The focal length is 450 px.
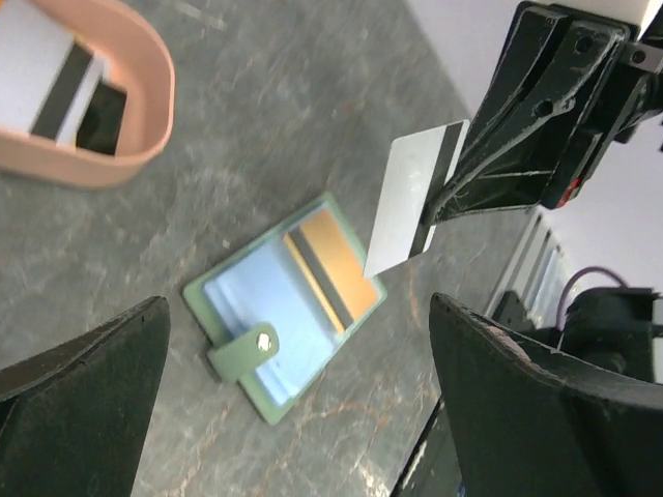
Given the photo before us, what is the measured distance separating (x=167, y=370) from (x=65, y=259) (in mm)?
82

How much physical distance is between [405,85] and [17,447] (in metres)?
0.537

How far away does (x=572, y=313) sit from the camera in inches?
16.90

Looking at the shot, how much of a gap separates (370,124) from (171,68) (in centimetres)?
24.4

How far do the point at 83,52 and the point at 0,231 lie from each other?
0.116 metres

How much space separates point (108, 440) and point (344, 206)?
0.315 m

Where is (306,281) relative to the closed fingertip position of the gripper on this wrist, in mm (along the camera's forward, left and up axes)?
(179, 8, -5)

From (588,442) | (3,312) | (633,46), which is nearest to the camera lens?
(588,442)

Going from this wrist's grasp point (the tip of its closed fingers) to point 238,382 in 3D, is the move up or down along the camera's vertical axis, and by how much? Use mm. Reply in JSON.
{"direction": "down", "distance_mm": 65}

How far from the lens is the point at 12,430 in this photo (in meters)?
0.065

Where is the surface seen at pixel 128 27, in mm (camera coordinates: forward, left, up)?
(253, 118, 129)

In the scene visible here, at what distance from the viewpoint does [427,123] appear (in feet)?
1.790

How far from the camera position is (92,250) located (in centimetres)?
23.9

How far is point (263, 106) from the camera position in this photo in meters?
0.363

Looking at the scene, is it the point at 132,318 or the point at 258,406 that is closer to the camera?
the point at 132,318

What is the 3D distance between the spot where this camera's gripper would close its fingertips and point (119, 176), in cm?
14.9

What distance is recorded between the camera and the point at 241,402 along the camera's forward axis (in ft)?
0.903

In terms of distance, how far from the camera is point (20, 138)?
0.189 metres

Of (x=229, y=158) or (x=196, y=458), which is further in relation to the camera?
(x=229, y=158)

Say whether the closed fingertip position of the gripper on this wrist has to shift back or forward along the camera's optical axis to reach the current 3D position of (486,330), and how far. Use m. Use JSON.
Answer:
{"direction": "back", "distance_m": 0.039}

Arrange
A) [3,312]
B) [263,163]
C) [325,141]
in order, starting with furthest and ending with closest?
[325,141] → [263,163] → [3,312]

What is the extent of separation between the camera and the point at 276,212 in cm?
34.0

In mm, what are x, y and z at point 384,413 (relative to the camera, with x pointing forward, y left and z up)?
(357, -42, -131)

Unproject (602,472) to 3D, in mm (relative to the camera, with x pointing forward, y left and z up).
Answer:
(65, -38, -32)

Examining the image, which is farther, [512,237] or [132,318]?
[512,237]

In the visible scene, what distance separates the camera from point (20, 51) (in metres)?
0.221

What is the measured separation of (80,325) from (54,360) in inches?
6.15
